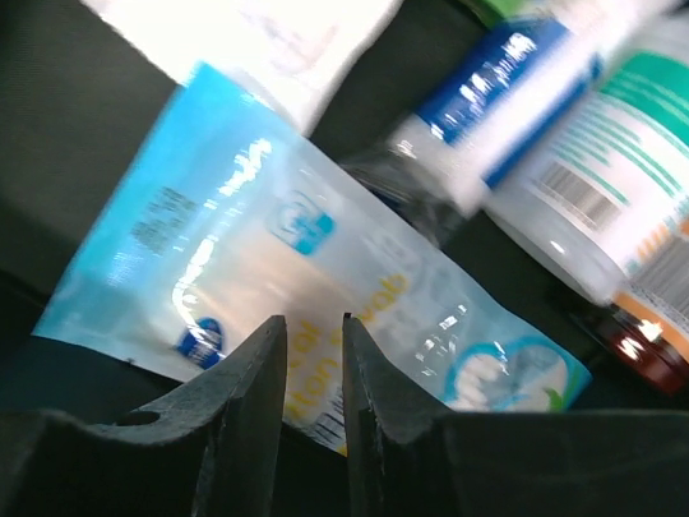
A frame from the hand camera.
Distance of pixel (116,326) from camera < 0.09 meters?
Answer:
nope
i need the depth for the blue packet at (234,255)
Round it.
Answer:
0.14 meters
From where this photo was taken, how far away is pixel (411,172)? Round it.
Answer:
0.13 meters
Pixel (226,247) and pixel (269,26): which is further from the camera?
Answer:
pixel (226,247)
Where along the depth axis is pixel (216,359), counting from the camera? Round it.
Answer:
0.15 meters
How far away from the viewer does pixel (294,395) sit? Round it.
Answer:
0.16 meters
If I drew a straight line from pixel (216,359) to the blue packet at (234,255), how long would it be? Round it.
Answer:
0.03 meters
